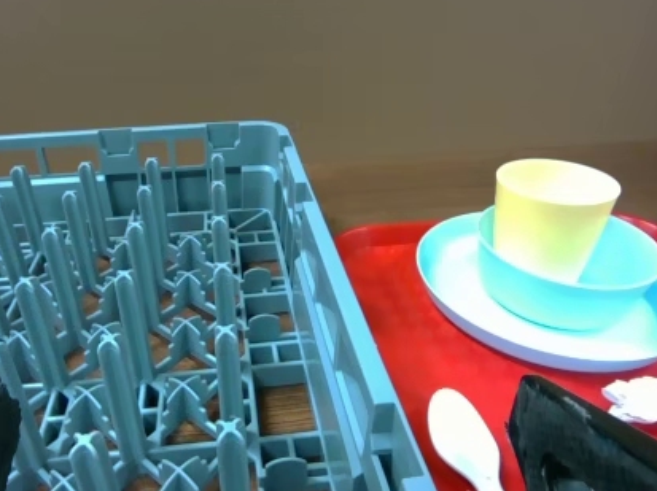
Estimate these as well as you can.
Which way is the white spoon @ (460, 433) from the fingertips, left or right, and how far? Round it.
It's 0.11 m right.
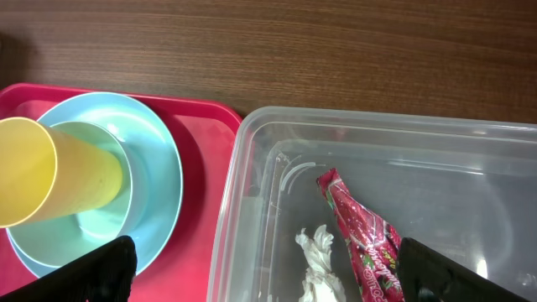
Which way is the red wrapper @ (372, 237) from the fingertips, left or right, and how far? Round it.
It's 0.08 m right.
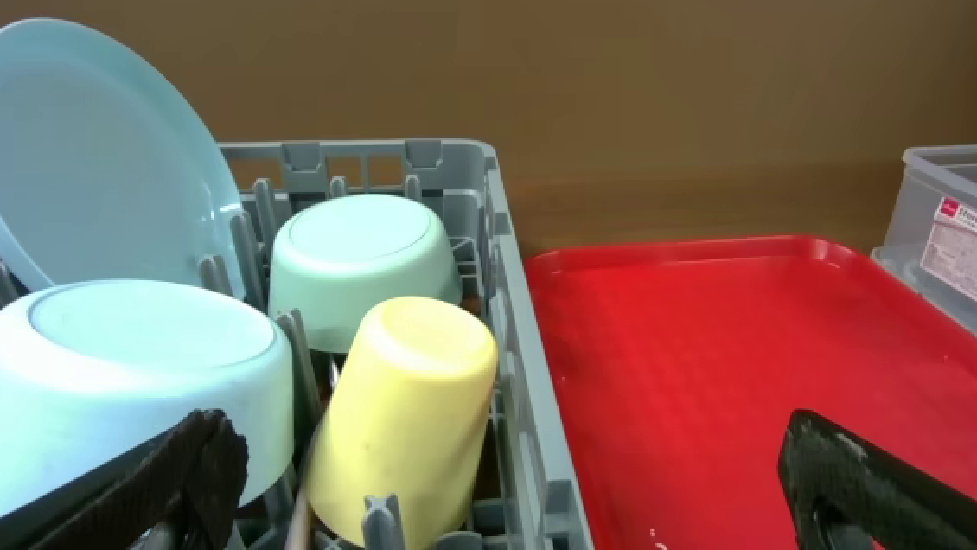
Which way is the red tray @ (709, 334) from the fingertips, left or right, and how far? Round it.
It's 0.14 m right.
